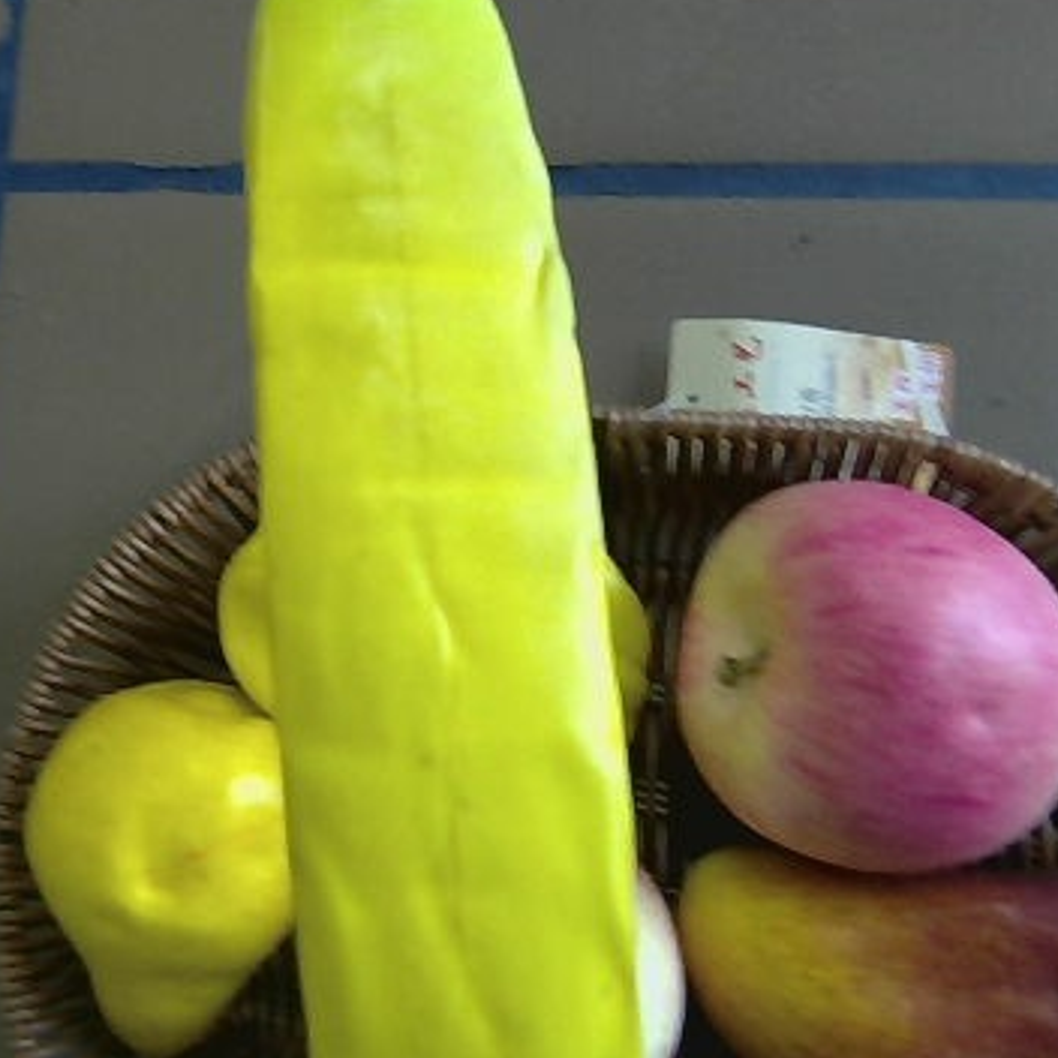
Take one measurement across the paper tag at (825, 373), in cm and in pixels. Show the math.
Physical span ≈ 7.3 cm
Edge pixels: (669, 360), (951, 384)
Span in the image = √((951 − 669)² + (384 − 360)²) = 283 px
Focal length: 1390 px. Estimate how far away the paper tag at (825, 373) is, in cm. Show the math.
Distance = focal length × physical span / span in the image = 1390 × 7.3 / 283 = 35.9 cm
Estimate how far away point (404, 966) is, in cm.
11.2
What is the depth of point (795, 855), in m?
0.31
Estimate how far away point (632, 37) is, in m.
0.40
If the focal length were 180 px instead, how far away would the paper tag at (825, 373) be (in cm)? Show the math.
Distance = focal length × physical span / span in the image = 180 × 7.3 / 283 = 4.6 cm
